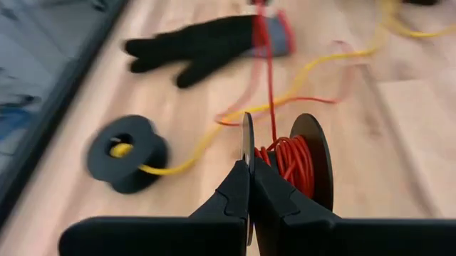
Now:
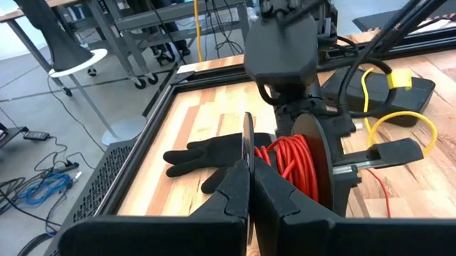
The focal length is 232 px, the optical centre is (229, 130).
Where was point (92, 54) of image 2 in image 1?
out of view
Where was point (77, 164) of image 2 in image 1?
[39, 98]
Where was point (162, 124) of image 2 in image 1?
[122, 19]
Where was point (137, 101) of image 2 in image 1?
hidden
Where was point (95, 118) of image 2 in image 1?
[51, 46]
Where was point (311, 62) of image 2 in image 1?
moved
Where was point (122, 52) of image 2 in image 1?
out of view
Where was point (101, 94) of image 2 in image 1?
[55, 18]
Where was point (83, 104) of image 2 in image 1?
[34, 29]
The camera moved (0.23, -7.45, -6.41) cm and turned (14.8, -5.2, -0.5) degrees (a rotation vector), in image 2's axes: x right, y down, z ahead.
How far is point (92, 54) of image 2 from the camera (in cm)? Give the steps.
In image 1: out of view, so can't triangulate
Depth ≈ 160.7 cm
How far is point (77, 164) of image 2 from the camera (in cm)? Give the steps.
In image 1: (39, 98)
Lens distortion: small
Corrected for the turn = (39, 98) rotated by (-14.8, 5.2, 0.5) degrees = (72, 157)
Disparity in y = 157 - 164 = -7 px, too small to triangulate
Depth ≈ 174.0 cm
